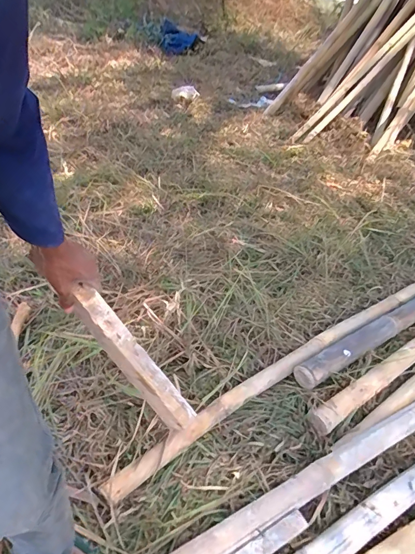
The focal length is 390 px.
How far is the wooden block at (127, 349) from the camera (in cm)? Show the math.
Edge pixels: (76, 289), (187, 425)
Actual span ~ 30.8 cm
Span in the image = sqrt((187 - 76)**2 + (425 - 289)**2) = 176 px
Depth = focal length * actual span / span in the image = 390 * 30.8 / 176 = 68.2 cm
